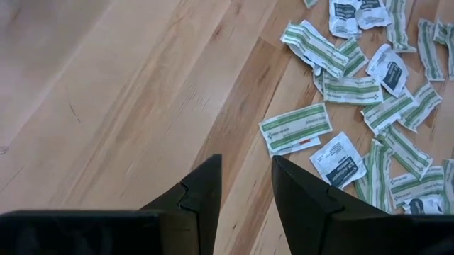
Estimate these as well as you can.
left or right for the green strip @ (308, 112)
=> right
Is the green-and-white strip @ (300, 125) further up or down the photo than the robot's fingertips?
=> Up
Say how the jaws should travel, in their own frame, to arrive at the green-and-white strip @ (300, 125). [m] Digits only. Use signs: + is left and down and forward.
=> -0.067, 0.025, 0.139
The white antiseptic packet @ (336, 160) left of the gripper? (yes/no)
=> No
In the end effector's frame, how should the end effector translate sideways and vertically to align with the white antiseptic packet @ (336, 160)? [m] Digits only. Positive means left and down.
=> -0.110, 0.064
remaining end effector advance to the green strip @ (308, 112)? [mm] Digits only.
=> 147
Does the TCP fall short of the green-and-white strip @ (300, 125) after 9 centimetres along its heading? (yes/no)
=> Yes
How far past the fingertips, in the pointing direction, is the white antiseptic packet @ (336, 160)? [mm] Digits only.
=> 131
